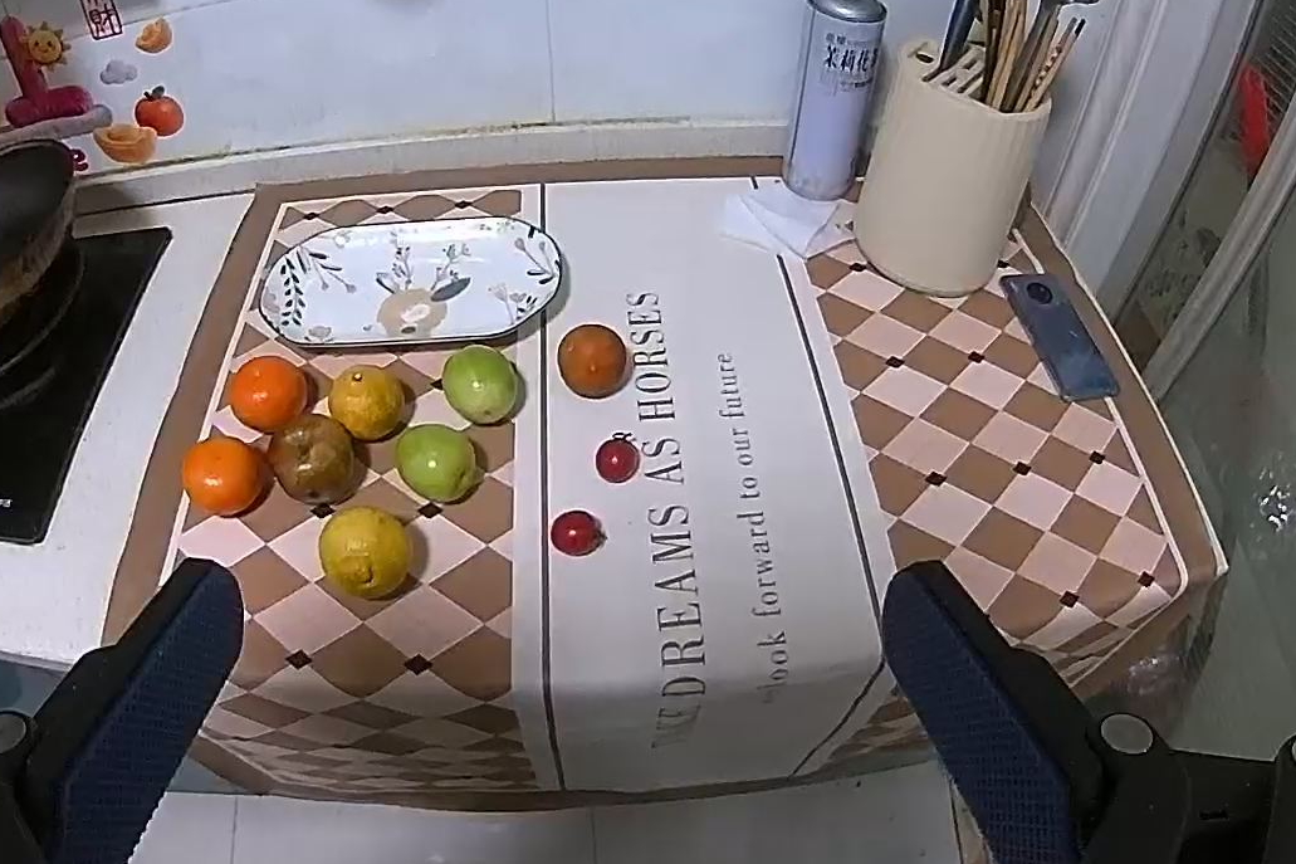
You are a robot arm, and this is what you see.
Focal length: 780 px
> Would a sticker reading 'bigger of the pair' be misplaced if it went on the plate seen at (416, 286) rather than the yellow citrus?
no
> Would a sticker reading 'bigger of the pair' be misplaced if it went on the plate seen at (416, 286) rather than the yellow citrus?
no
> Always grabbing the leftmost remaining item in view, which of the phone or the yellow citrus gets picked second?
the phone
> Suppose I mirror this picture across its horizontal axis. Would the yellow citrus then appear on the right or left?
left
